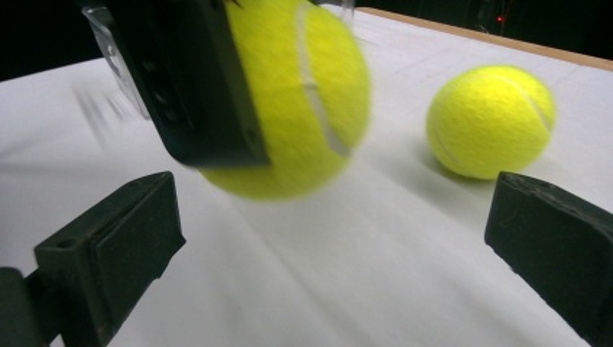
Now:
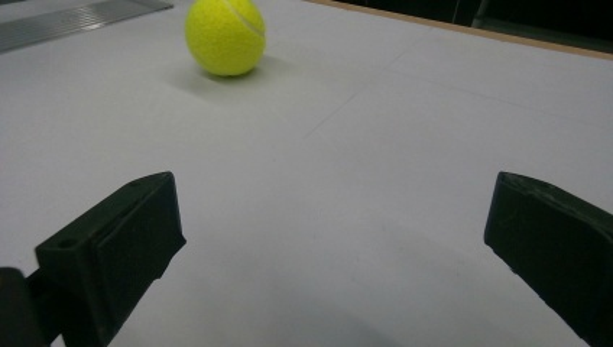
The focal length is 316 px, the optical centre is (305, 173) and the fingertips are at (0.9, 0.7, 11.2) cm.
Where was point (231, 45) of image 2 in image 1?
[499, 140]
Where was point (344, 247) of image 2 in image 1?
out of view
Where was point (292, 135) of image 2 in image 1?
out of view
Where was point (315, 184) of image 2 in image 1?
out of view
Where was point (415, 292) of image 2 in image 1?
out of view
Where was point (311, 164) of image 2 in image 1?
out of view
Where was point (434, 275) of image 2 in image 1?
out of view
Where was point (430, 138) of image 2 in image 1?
out of view
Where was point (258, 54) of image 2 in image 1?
[531, 157]
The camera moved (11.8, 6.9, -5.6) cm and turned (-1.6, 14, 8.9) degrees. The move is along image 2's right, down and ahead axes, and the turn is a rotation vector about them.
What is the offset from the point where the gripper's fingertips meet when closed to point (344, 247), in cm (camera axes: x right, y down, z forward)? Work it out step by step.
Match in image 1: out of view, so can't triangulate
Depth by eye ≈ 14.8 cm
Right of the camera = (x − centre x) × depth ÷ focal length = (344 − 305) × 14.8 ÷ 316 = 1.8 cm
Down from the camera = (y − centre y) × depth ÷ focal length = (247 − 173) × 14.8 ÷ 316 = 3.5 cm
From the fingertips = (right, down, depth) − fingertips = (1.8, 3.5, 14.8) − (0.9, 0.7, 11.2) = (0.9, 2.8, 3.6) cm
If I closed now, would that point be between the fingertips? no
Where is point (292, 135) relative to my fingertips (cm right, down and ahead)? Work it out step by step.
Match in image 1: out of view, so can't triangulate
Depth by eye ≈ 21.3 cm
Right of the camera = (x − centre x) × depth ÷ focal length = (292 − 305) × 21.3 ÷ 316 = -0.9 cm
Down from the camera = (y − centre y) × depth ÷ focal length = (135 − 173) × 21.3 ÷ 316 = -2.6 cm
From the fingertips = (right, down, depth) − fingertips = (-0.9, -2.6, 21.3) − (0.9, 0.7, 11.2) = (-1.8, -3.3, 10.1) cm
If I closed now, would that point be between the fingertips? no
